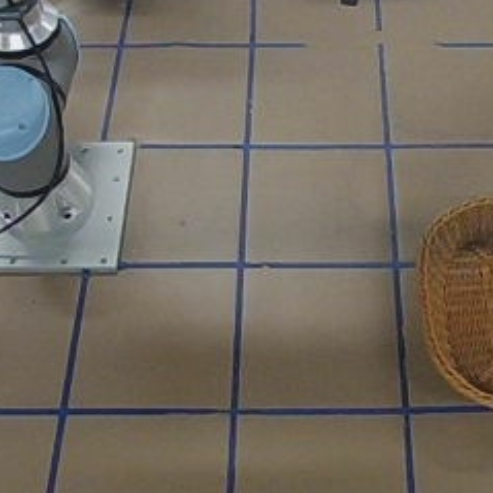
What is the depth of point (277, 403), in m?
1.069
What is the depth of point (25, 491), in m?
1.007
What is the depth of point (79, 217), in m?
1.196
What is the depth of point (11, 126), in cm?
102.1
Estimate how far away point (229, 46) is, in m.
1.419
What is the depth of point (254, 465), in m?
1.027
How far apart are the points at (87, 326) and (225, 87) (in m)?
0.519
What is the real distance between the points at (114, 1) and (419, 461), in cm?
107.2
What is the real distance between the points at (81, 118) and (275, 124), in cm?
34.4
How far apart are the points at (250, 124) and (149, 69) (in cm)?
23.5
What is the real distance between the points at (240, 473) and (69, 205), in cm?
49.7
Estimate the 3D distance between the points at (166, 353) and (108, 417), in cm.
12.3
